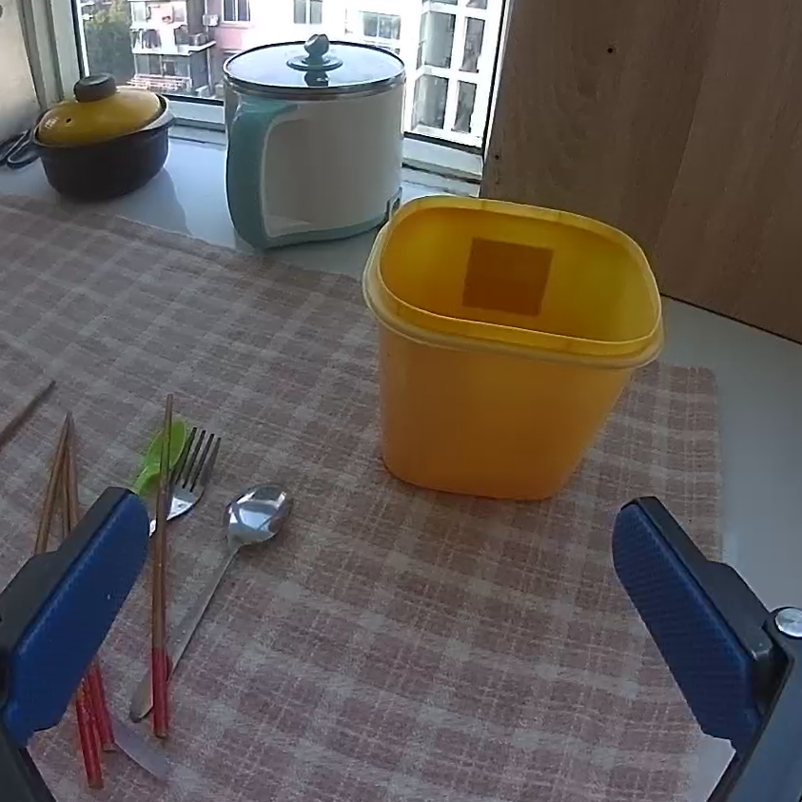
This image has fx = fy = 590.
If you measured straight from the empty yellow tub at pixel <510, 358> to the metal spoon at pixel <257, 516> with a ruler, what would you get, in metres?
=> 0.174 metres.
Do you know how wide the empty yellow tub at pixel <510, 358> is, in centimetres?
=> 12.0 centimetres.
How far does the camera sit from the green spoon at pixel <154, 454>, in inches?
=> 13.7 inches.
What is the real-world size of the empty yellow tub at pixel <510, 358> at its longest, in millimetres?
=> 171 millimetres.
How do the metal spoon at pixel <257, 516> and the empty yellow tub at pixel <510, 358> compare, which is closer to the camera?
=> The empty yellow tub.
